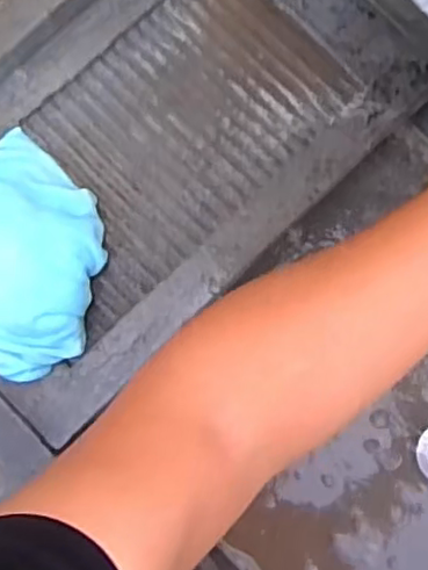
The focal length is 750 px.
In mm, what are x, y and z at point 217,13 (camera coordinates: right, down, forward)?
(3, -241, 660)

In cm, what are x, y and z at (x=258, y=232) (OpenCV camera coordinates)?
(3.7, -4.4, 62.2)

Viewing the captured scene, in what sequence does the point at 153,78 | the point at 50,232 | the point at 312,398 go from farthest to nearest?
the point at 153,78, the point at 50,232, the point at 312,398

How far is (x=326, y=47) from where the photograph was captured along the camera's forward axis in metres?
0.65

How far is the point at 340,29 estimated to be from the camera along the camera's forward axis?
65.0 centimetres

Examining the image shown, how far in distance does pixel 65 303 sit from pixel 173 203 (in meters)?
0.13

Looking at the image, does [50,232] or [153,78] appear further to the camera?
[153,78]

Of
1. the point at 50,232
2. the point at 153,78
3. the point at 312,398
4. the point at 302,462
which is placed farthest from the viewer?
the point at 302,462

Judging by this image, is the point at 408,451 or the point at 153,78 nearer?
the point at 153,78

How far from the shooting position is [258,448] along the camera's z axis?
37.0 cm

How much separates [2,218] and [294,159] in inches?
9.59

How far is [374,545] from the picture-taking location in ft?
2.36

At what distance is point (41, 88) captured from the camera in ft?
2.11

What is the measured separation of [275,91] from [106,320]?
247 mm

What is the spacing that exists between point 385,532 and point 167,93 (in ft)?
1.50

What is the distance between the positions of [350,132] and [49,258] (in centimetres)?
27.5

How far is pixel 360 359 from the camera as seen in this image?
1.245ft

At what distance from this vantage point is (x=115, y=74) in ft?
2.12

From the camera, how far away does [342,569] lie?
717 mm

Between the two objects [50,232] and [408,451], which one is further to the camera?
[408,451]

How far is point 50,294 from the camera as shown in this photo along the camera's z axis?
1.865ft

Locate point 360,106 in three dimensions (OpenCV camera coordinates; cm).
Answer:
(12.7, -15.5, 64.2)

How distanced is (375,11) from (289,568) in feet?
1.71
